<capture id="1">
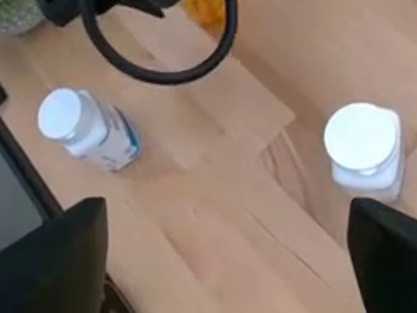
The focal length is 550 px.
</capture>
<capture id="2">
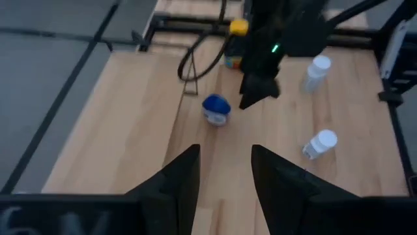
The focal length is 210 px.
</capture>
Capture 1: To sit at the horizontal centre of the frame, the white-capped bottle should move right.
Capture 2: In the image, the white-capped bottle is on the right.
